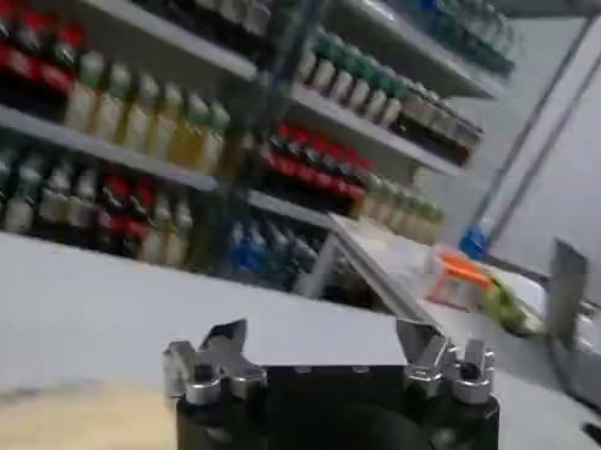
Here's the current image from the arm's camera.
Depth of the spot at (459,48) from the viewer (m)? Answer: 1.516 metres
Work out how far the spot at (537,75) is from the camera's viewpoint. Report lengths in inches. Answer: 85.7 inches
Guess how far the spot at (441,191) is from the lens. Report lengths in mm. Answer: 1800 millimetres
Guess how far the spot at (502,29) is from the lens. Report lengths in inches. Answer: 60.9 inches
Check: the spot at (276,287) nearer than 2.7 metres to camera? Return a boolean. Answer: true
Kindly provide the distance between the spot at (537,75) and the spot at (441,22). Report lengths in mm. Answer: 1084 millimetres
